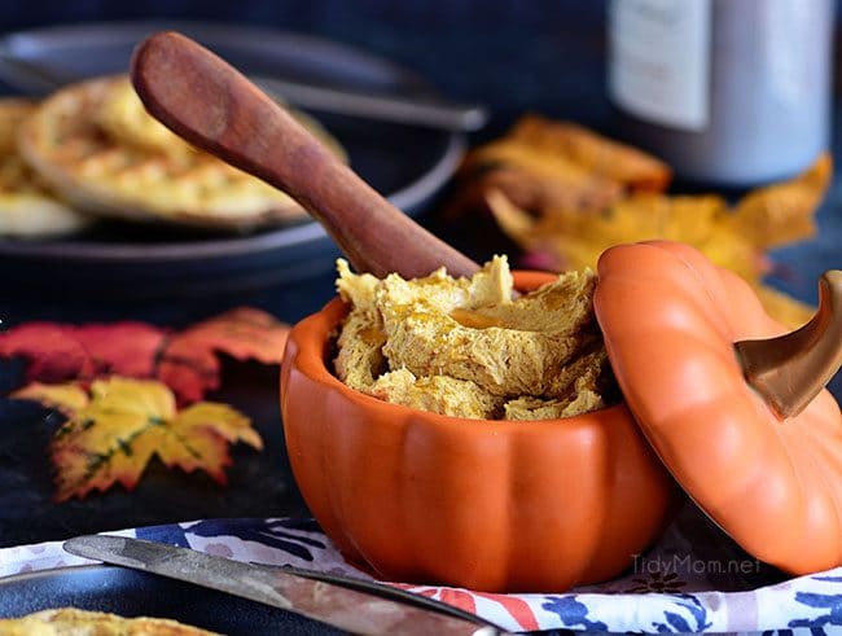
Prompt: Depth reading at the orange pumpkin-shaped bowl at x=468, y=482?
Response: 0.575 meters.

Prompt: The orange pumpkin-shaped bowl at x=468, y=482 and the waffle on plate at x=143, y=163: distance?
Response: 0.318 meters.

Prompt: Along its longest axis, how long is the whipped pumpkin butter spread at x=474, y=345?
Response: 0.071 meters.

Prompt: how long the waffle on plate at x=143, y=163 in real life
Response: 0.112 meters.

